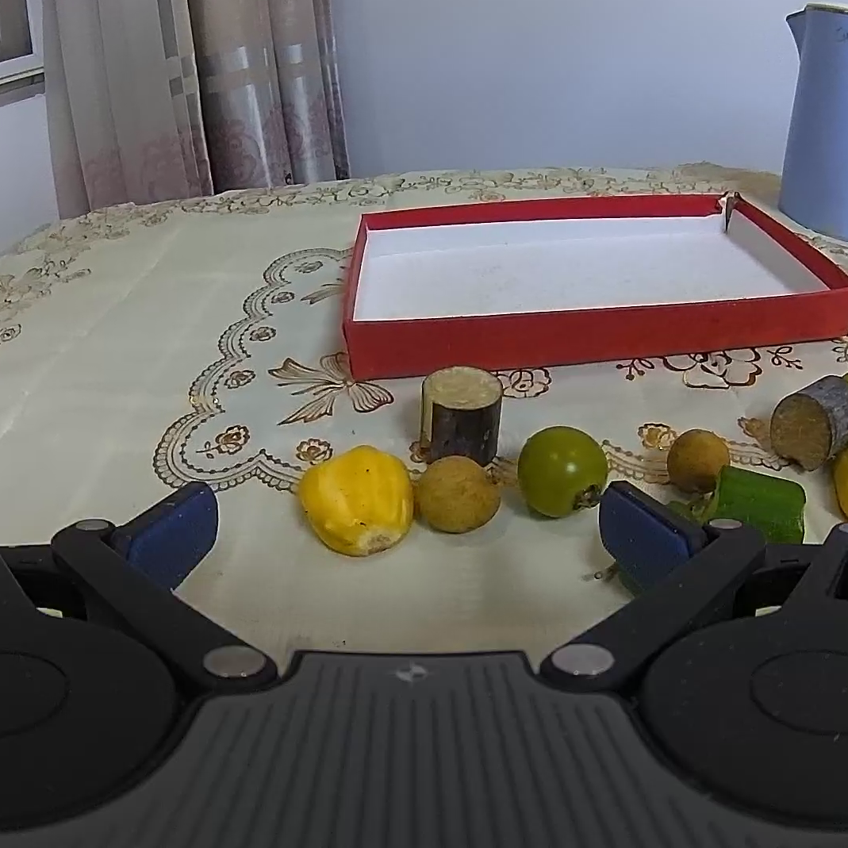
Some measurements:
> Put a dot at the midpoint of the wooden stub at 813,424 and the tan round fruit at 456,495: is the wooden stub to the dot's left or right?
right
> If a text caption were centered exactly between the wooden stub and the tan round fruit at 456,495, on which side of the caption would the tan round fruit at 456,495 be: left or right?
left
